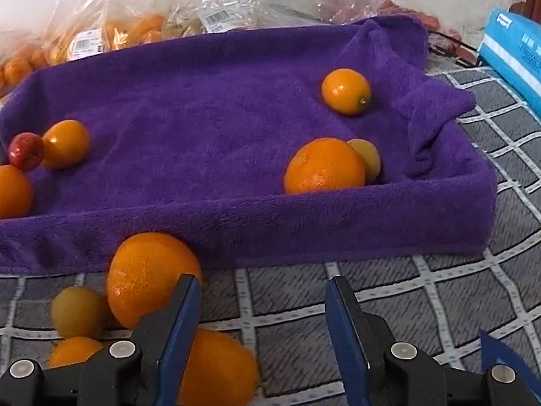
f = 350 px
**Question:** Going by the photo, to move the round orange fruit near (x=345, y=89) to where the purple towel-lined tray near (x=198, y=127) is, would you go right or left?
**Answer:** Left

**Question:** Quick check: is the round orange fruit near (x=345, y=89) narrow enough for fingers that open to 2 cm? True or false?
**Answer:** False

